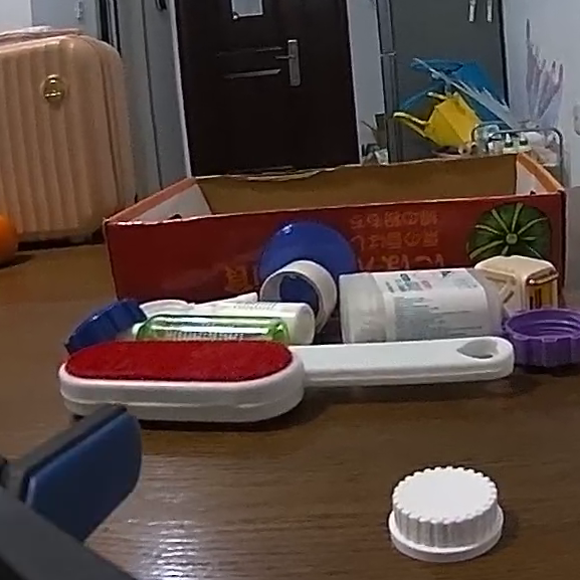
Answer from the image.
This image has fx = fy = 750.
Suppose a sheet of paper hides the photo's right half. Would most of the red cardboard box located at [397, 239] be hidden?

Yes.

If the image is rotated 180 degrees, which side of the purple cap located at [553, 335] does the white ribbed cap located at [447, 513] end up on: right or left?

Right.

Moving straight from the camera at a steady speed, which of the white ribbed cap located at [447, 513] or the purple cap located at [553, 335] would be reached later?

The purple cap.

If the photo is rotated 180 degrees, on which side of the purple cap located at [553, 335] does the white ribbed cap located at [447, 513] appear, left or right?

Right.

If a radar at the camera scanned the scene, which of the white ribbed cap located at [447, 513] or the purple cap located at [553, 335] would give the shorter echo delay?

The white ribbed cap.

